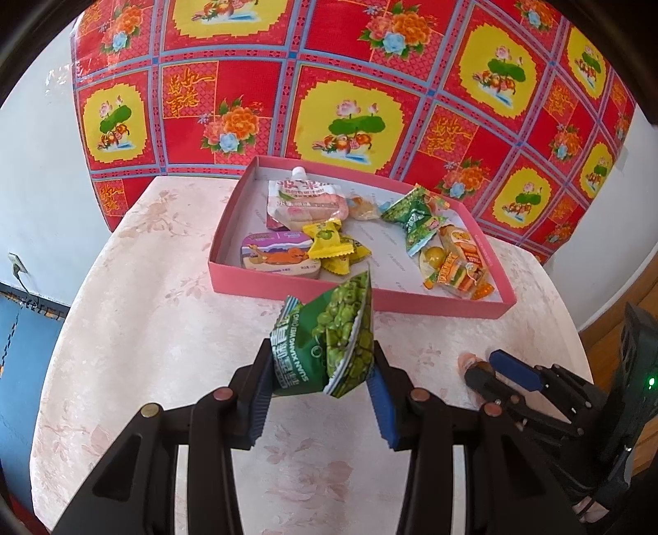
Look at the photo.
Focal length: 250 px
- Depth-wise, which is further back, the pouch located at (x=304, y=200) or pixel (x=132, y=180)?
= pixel (x=132, y=180)
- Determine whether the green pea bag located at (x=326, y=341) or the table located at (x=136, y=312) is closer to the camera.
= green pea bag
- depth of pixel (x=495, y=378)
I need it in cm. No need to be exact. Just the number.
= 14
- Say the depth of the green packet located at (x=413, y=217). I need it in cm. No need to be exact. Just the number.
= 23
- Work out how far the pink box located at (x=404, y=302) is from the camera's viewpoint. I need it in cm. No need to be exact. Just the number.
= 18
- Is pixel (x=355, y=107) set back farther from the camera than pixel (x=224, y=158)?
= No
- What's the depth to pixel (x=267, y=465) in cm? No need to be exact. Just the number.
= 11
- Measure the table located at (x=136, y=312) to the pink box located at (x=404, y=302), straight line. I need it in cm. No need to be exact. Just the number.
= 20
